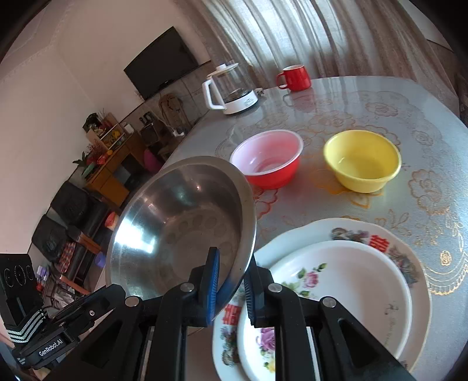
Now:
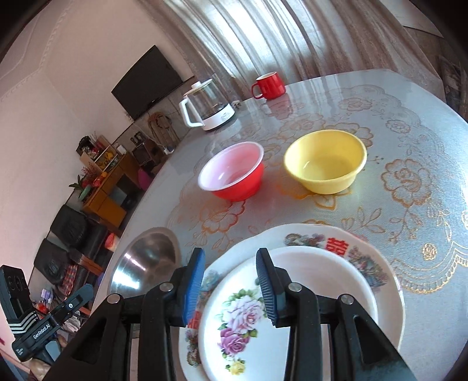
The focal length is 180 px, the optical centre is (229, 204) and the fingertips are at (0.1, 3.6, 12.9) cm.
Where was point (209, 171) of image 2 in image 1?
[240, 155]
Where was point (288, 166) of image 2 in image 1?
[328, 160]
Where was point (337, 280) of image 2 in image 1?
[379, 275]
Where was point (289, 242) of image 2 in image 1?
[335, 236]
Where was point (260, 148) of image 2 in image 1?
[298, 138]
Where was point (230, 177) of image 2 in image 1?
[261, 163]
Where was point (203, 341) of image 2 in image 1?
[242, 338]
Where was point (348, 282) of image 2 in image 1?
[389, 277]
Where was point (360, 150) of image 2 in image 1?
[394, 155]
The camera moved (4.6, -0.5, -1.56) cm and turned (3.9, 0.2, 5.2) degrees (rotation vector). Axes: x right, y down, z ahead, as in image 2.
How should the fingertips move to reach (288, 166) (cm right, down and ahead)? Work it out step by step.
Match in image 1: (328, 160)
Lens distortion: too large to triangulate
Depth ≈ 22.4 cm
Right of the camera ≈ 7.7 cm
Down from the camera ≈ -5.0 cm
From the fingertips = (right, down, depth) − fingertips = (7.7, -5.0, 22.4) − (0.1, 3.6, 12.9) = (7.6, -8.6, 9.5) cm
If I closed now, would that point be between the fingertips? no
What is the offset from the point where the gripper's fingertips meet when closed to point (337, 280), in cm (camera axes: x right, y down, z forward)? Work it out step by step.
Match in image 1: (379, 275)
Lens distortion: too large to triangulate
Depth ≈ 12.0 cm
Right of the camera ≈ 8.9 cm
Down from the camera ≈ 6.3 cm
From the fingertips = (right, down, depth) − fingertips = (8.9, 6.3, 12.0) − (0.1, 3.6, 12.9) = (8.8, 2.7, -0.9) cm
If I closed now, would that point be between the fingertips? no
